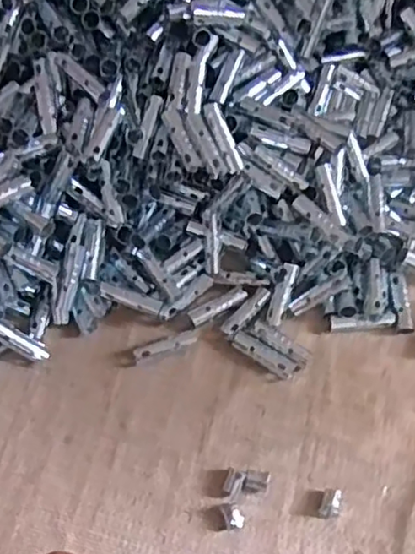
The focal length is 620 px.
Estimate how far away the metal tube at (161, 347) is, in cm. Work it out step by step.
Opposite edges: (132, 356), (199, 334)
Physical size ~ 4.2 cm
Size in pixels = sqrt((199 - 132)**2 + (356 - 334)**2) = 71 px
Depth = focal length * physical size / size in pixels = 620 * 4.2 / 71 = 36.7 cm
